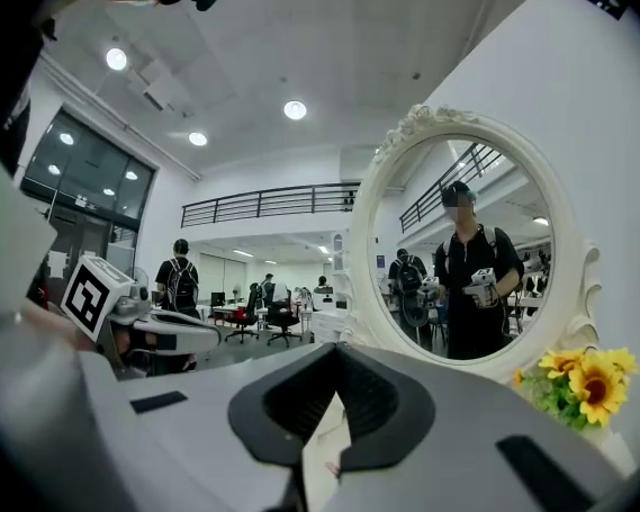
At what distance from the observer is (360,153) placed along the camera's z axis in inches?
181.70

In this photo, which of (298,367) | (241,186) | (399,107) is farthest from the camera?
(241,186)

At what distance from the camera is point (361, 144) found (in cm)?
432.5

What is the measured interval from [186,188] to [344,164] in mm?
5181

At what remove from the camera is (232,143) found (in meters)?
4.16

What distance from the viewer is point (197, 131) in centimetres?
363.5

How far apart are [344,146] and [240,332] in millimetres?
5352

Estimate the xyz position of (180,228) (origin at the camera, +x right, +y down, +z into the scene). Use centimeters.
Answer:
(-439.7, -85.8, 462.4)

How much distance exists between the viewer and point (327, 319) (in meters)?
1.97

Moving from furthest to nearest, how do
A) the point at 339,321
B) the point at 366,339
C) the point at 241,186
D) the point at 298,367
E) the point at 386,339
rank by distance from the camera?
the point at 241,186 → the point at 339,321 → the point at 366,339 → the point at 386,339 → the point at 298,367

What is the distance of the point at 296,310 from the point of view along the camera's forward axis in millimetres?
3393

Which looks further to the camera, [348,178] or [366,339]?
[348,178]

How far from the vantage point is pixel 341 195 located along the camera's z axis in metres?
4.17

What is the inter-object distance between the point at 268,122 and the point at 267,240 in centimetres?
311.3

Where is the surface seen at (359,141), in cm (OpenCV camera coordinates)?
(105.1, -325.7, 423.0)

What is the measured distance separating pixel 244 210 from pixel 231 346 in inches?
130.44

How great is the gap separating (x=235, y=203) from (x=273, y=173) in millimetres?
1337

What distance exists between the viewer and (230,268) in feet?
18.60

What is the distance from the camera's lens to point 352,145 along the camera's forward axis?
437.3 centimetres

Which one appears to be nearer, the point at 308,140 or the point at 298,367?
the point at 298,367

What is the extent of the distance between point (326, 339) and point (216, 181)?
17.880 feet

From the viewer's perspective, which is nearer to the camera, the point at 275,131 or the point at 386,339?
the point at 386,339

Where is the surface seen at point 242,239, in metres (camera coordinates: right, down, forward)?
(-2.082, -0.454, 4.414)
